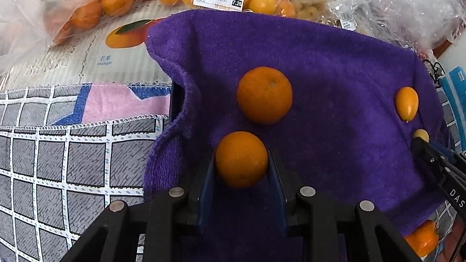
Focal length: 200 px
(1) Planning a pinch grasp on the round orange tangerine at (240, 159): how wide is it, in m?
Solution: 0.030
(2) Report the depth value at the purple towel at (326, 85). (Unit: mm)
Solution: 183
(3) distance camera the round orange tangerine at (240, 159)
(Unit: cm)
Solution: 9.9
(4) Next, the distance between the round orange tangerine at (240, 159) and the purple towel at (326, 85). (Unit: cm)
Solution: 12.7
